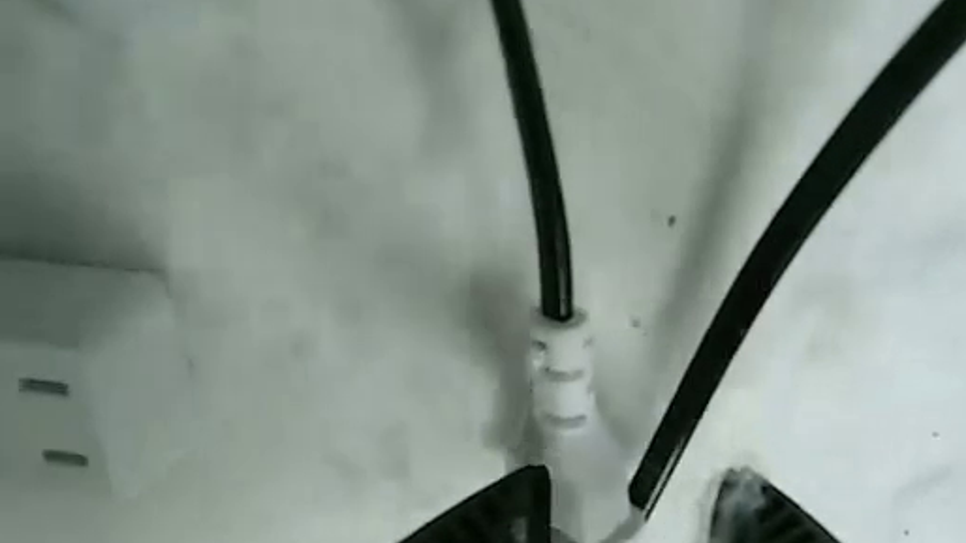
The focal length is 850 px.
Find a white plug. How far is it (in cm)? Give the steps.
Position in the image: (596, 521)
Endpoints: (548, 466), (622, 453)
Span in the image = √((622 − 548)² + (466 − 453)²) = 75 px
True span ≈ 1.2 cm
Distance from the camera = focal length × true span / span in the image = 850 × 1.2 / 75 = 13.6 cm
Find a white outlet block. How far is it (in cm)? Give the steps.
Position in the image: (91, 406)
Endpoints: (90, 267), (90, 485)
Span in the image = 485 − 267 = 218 px
True span ≈ 3.3 cm
Distance from the camera = focal length × true span / span in the image = 850 × 3.3 / 218 = 12.9 cm
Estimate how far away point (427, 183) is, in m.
0.122
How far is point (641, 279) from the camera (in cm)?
12.8
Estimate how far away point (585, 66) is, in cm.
11.3
